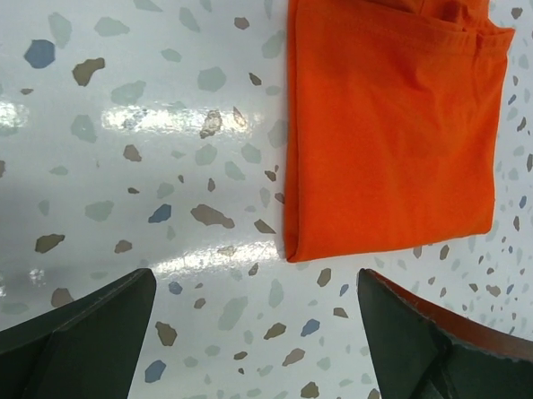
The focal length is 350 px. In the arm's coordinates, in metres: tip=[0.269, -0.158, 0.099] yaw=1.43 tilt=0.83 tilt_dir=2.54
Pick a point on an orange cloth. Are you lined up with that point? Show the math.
Orange cloth: pixel (397, 80)
Spot straight below the gripper: (198, 239)
Error right in the picture ≈ 0.150 m
Error up in the picture ≈ 0.115 m
Picture right, in the arm's axes = (cos(yaw), sin(yaw)) = (cos(1.43), sin(1.43)) = (0.140, 0.990)
Picture up, in the arm's axes = (-sin(yaw), cos(yaw)) = (-0.990, 0.140)
Move = error right × picture right + error up × picture up = 0.150 × (0.140, 0.990) + 0.115 × (-0.990, 0.140) = (-0.093, 0.165) m
Target = tip + move = (0.269, -0.158) + (-0.093, 0.165) = (0.176, 0.007) m
Length of the move = √((-0.093)² + 0.165²) = 0.189 m
Lined up (within 0.02 m)? 0.189 ≥ 0.02, so no
